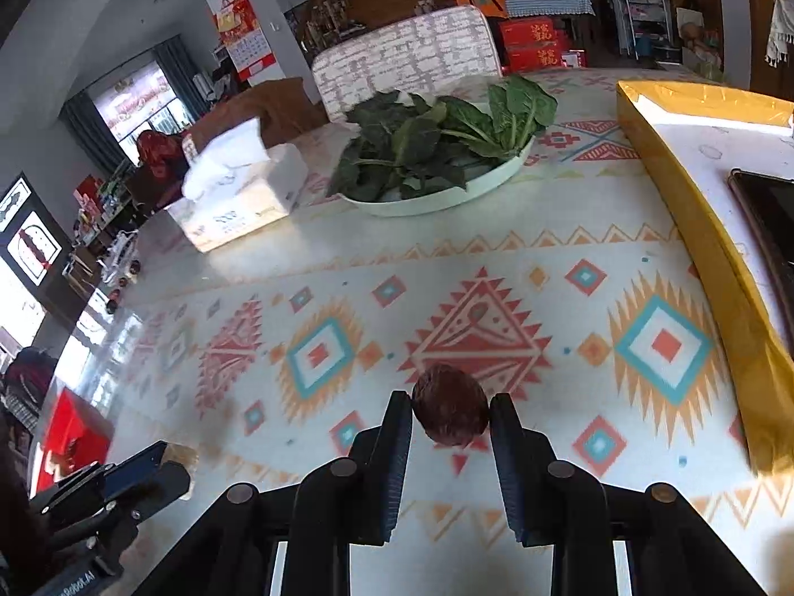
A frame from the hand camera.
est. distance the dark red wrinkled fruit at (450, 405) to the tissue box at (252, 195)	0.296 m.
gripper opening for the dark red wrinkled fruit at (450, 405)	0.024 m.
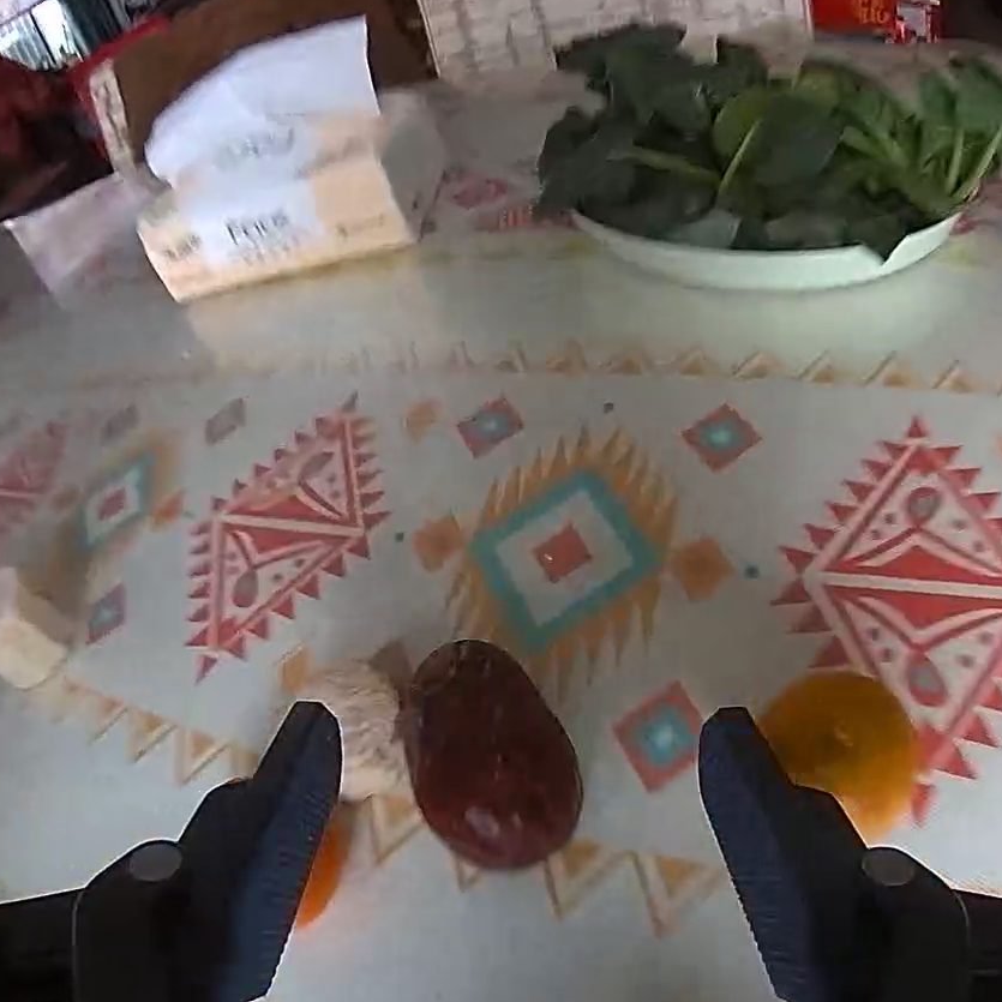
est. distance the dark brown oval fruit at (497, 773) to the tissue box at (210, 237)	0.295 m.
gripper opening for the dark brown oval fruit at (497, 773)	0.031 m.
